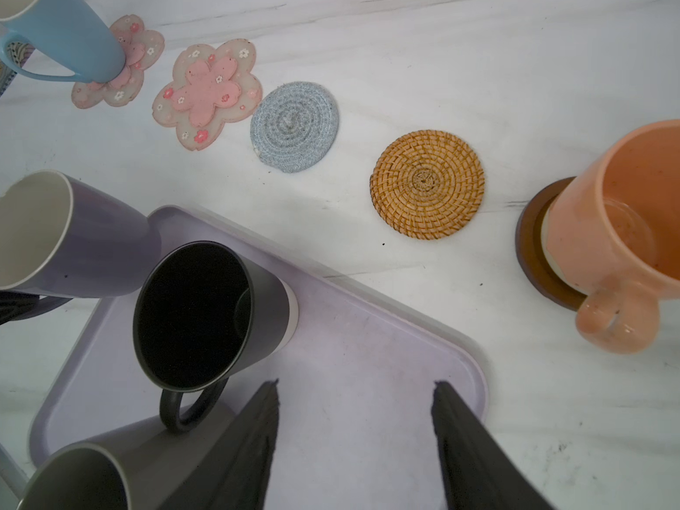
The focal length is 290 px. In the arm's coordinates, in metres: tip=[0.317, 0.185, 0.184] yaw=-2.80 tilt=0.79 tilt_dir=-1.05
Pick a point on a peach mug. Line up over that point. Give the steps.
Peach mug: at (671, 222)
Spot straight below the gripper: (391, 364)
Gap right in the picture ≈ 0.204 m
Gap up in the picture ≈ 0.095 m
Picture right, in the arm's axes = (cos(yaw), sin(yaw)) = (cos(-2.80), sin(-2.80)) = (-0.942, -0.335)
Picture up, in the arm's axes = (-sin(yaw), cos(yaw)) = (0.335, -0.942)
Move = gap right × picture right + gap up × picture up = 0.204 × (-0.942, -0.335) + 0.095 × (0.335, -0.942) = (-0.160, -0.158) m
Goal = tip + move = (0.317, 0.185) + (-0.160, -0.158) = (0.157, 0.027) m
Length of the move = √((-0.160)² + (-0.158)²) = 0.225 m
Lined up before moving (within 0.02 m)? 0.225 ≥ 0.02, so no
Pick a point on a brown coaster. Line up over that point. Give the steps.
Brown coaster: at (530, 241)
Spot straight below the gripper: (391, 364)
Gap right in the picture ≈ 0.122 m
Gap up in the picture ≈ 0.096 m
Picture right, in the arm's axes = (cos(yaw), sin(yaw)) = (cos(-2.80), sin(-2.80)) = (-0.942, -0.335)
Picture up, in the arm's axes = (-sin(yaw), cos(yaw)) = (0.335, -0.942)
Move = gap right × picture right + gap up × picture up = 0.122 × (-0.942, -0.335) + 0.096 × (0.335, -0.942) = (-0.083, -0.131) m
Goal = tip + move = (0.317, 0.185) + (-0.083, -0.131) = (0.234, 0.054) m
Length of the move = √((-0.083)² + (-0.131)²) = 0.155 m
Lined up before moving (within 0.02 m)? 0.155 ≥ 0.02, so no
